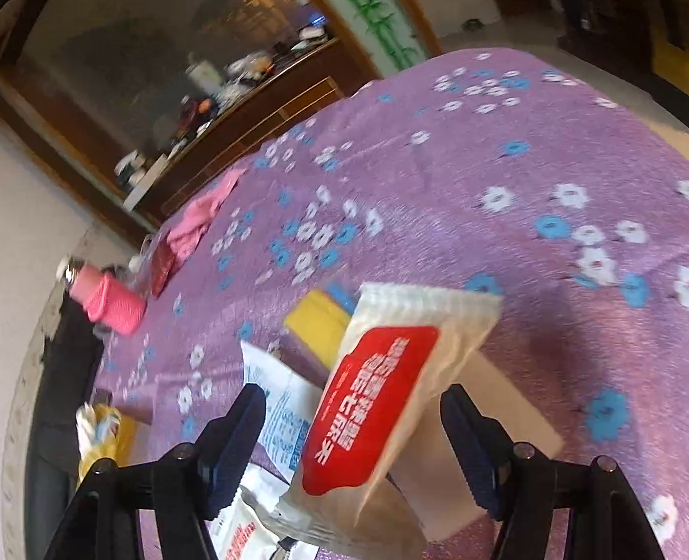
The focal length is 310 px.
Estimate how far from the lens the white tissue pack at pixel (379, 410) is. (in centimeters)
10.0 centimeters
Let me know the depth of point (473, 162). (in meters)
0.226 meters
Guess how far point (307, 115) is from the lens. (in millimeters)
972 millimeters
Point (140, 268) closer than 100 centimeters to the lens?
yes
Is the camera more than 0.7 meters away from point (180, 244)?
no
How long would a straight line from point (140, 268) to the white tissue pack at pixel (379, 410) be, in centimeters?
73.1 centimeters
